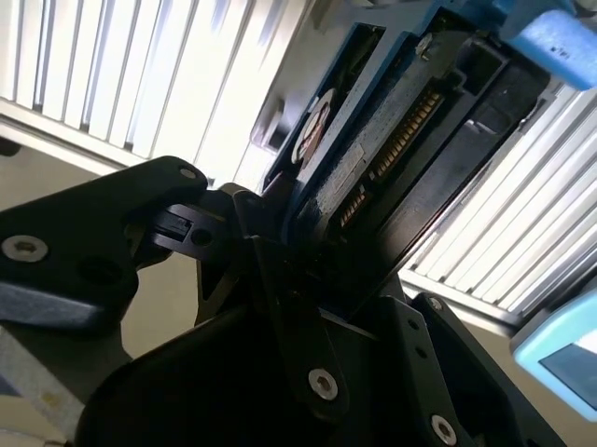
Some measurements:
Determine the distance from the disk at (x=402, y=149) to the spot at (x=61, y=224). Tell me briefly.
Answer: I'd say 7.8 centimetres.
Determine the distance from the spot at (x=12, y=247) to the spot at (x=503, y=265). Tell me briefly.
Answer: I'd say 44.5 centimetres.
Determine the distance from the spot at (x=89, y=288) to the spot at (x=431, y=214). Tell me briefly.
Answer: I'd say 7.5 centimetres.
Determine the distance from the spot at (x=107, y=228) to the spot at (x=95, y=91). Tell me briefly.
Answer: I'd say 30.1 centimetres.
